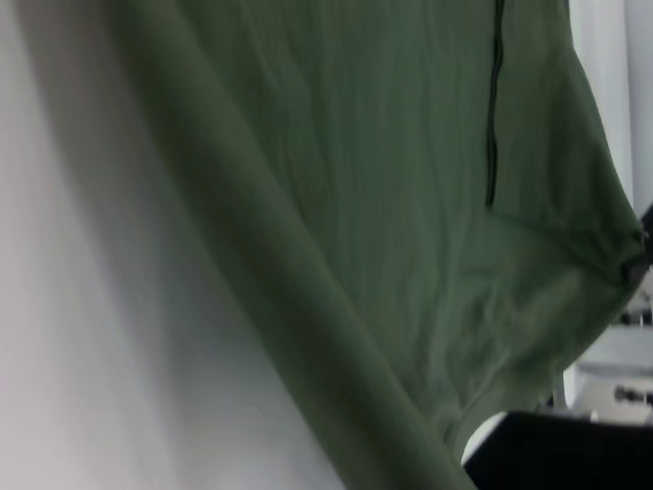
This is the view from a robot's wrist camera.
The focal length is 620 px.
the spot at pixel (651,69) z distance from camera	76.0 cm
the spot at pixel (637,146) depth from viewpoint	78.6 cm
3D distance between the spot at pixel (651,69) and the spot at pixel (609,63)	11.9 cm
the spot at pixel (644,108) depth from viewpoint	77.3 cm
